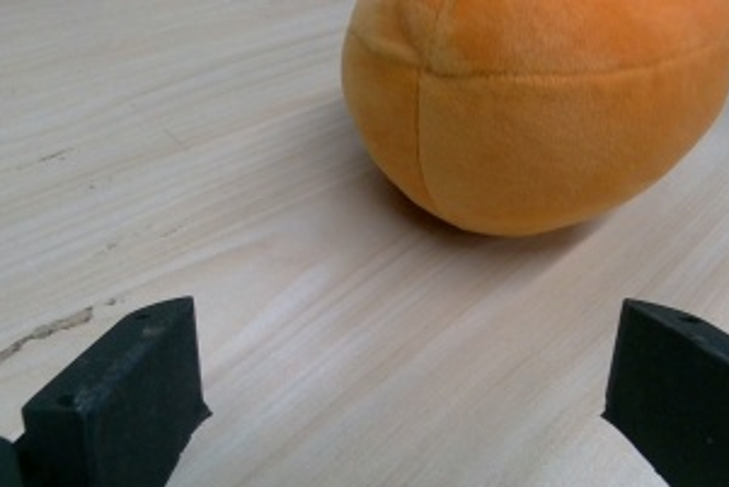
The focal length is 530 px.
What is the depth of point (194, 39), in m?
0.28
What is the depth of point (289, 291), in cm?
17.7
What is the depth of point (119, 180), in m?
0.20
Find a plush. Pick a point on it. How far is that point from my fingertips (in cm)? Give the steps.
Where the fingertips would meet: at (403, 326), depth ≈ 11.4 cm
Plush: at (541, 102), depth ≈ 13.4 cm
Forward = object depth − fingertip depth = 13.4 − 11.4 = 2.0 cm
Right of the fingertips ≈ 3.7 cm
Down from the fingertips ≈ -5.6 cm
Total distance = √(forward² + right² + down²) = √(2.0² + 3.7² + (-5.6)²) = 7.0 cm
